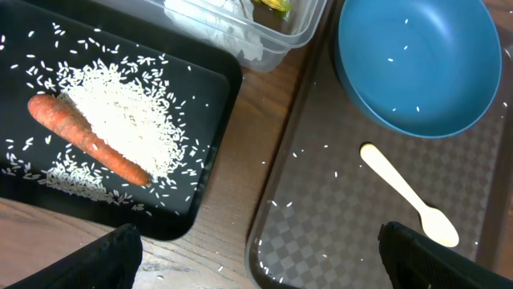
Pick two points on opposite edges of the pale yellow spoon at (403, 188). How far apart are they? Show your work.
Physical size ≈ 16.6 cm
Edge pixels: (365, 144), (454, 246)
Size in pixels = √((454 - 365)² + (246 - 144)²) = 135 px
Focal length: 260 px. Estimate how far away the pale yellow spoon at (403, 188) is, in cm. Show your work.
Depth = focal length × physical size / size in pixels = 260 × 16.6 / 135 = 32.0 cm
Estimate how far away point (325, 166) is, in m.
0.300
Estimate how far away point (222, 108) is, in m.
0.287
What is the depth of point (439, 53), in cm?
33.1
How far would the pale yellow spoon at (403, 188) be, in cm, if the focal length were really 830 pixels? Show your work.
Depth = focal length × physical size / size in pixels = 830 × 16.6 / 135 = 102.1 cm
